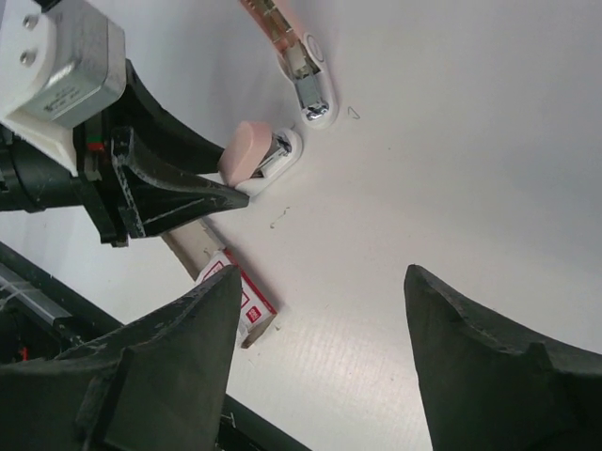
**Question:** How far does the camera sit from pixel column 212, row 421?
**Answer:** 113 mm

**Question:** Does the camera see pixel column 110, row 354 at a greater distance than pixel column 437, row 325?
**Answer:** nope

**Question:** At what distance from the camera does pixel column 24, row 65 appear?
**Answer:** 165 mm

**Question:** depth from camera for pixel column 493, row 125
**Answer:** 230 mm

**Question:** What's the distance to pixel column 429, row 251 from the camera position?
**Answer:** 245 mm

